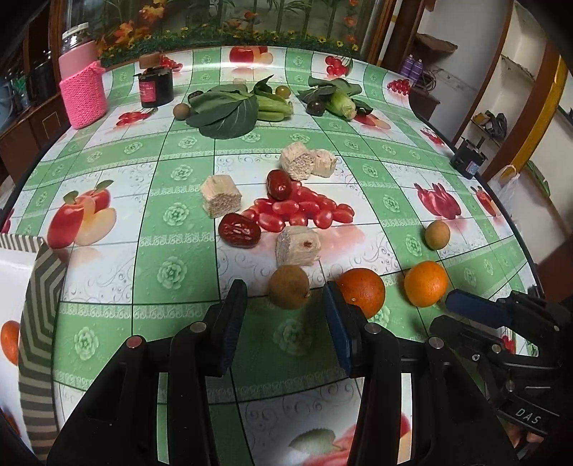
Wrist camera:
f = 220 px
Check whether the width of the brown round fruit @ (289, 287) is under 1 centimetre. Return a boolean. false
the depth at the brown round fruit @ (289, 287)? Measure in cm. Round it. roughly 11 centimetres
